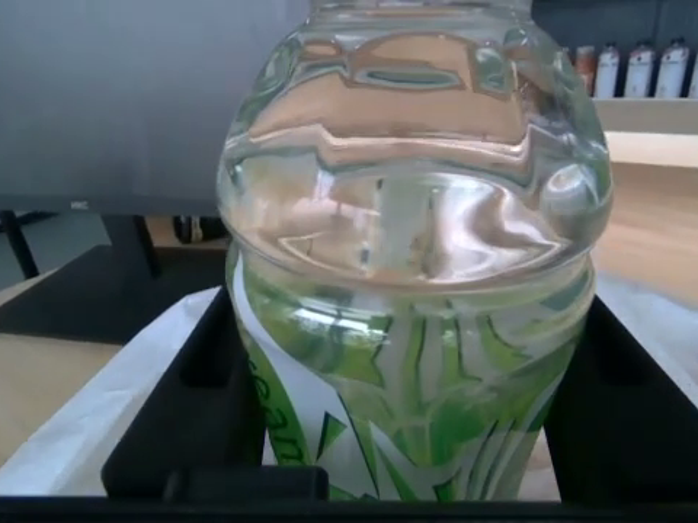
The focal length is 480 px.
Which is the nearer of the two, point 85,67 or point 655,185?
point 655,185

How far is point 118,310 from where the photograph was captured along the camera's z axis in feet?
1.63

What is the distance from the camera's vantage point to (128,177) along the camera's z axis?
0.46m

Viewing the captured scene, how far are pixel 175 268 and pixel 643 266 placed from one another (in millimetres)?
486

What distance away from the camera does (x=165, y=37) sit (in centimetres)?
41.3

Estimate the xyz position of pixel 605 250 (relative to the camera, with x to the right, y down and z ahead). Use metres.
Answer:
(0.227, -0.010, 0.411)

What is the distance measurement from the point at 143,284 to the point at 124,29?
0.26 metres

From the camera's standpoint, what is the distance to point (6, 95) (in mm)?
464

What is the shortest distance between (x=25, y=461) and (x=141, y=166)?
0.35 meters

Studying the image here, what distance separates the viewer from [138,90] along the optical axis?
0.43m

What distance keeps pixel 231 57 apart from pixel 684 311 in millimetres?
367

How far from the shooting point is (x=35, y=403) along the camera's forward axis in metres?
0.39

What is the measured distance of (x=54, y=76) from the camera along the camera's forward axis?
1.471ft

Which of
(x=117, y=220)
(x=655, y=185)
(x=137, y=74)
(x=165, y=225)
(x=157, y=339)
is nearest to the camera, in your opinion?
(x=157, y=339)

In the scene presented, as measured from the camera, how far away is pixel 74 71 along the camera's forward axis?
443 millimetres

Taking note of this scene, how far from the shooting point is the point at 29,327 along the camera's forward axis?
0.48m

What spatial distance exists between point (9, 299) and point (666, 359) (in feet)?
2.05

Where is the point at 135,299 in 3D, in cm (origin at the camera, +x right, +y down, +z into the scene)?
(-22.6, 4.1, 51.0)

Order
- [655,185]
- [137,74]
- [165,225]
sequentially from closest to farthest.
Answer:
1. [655,185]
2. [137,74]
3. [165,225]

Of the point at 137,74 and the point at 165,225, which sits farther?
the point at 165,225

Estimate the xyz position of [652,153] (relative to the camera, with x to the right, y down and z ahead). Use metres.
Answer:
(0.188, -0.067, 0.286)

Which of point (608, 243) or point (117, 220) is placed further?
point (117, 220)

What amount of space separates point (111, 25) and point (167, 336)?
0.38 metres
